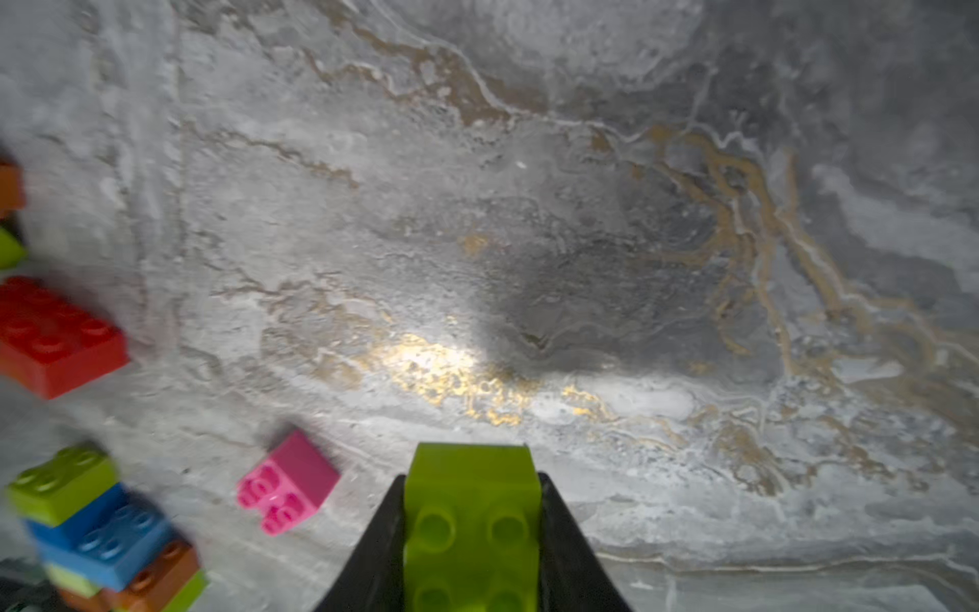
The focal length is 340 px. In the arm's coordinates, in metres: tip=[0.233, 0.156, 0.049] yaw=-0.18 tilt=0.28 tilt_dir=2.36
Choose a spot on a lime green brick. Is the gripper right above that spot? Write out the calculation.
Lime green brick: at (471, 508)
Where the gripper would land: (476, 495)
Offset right in the image ≈ 0.002 m
Offset up in the image ≈ 0.012 m, ignoring height (the point only appears below the landing spot because of the viewpoint)
Image right, in the arm's axes = (cos(yaw), sin(yaw)) = (cos(-0.18), sin(-0.18)) = (0.984, -0.179)
Image up, in the arm's axes = (-sin(yaw), cos(yaw)) = (0.179, 0.984)
Move = offset right × image right + offset up × image up = 0.002 × (0.984, -0.179) + 0.012 × (0.179, 0.984) = (0.004, 0.011) m
Target = tip + move = (0.233, 0.156) + (0.004, 0.011) = (0.237, 0.167) m
Distance to move = √(0.004² + 0.011²) = 0.012 m
Lined up (within 0.02 m)? 0.012 < 0.02, so yes
